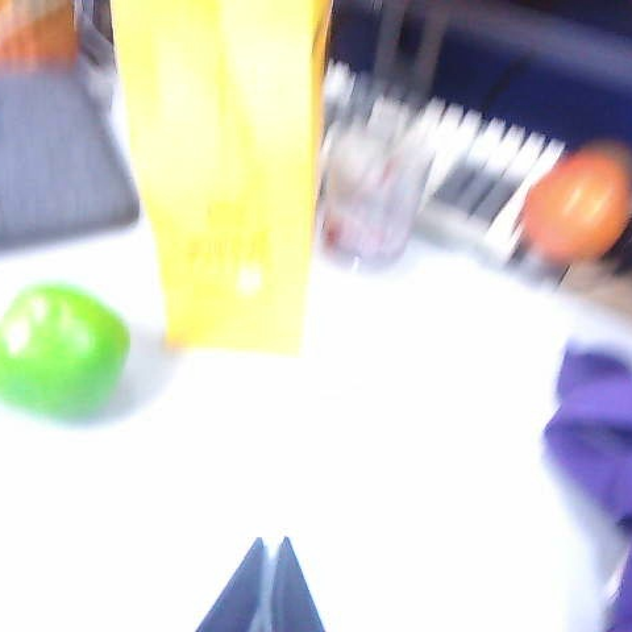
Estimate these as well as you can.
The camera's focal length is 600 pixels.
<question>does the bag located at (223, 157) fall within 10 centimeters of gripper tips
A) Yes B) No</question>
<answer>B</answer>
